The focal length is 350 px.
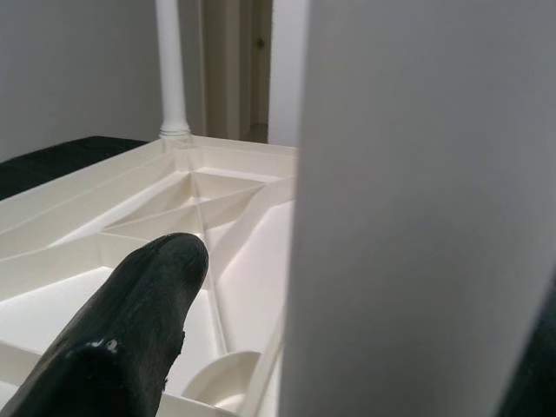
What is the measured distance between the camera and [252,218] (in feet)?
1.169

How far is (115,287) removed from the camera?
6.7cm

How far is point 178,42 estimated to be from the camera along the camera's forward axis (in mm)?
537

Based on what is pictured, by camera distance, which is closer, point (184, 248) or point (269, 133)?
point (184, 248)

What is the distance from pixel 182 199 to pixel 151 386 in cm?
37.7

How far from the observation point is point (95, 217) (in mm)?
376

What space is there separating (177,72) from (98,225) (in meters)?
0.290

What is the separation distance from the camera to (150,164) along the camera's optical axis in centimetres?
48.7

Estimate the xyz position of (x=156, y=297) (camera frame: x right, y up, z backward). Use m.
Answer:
(-0.024, -0.019, -0.070)

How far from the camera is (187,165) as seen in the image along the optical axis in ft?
1.699

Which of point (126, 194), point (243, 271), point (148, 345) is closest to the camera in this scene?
point (148, 345)

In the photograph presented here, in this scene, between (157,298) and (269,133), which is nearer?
(157,298)

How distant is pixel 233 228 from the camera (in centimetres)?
32.3

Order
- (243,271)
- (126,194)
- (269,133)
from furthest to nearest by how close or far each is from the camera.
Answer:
(269,133)
(126,194)
(243,271)

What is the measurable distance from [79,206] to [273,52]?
38.4 cm

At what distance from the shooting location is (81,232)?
347mm

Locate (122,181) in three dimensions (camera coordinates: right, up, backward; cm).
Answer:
(-19.2, 2.9, -43.2)

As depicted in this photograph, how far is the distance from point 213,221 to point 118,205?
0.135 m

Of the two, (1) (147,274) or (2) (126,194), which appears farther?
(2) (126,194)

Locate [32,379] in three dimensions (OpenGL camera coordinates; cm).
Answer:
(-4.0, -2.9, -5.7)

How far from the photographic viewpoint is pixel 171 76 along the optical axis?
1.749 feet

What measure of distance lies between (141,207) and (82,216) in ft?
0.197
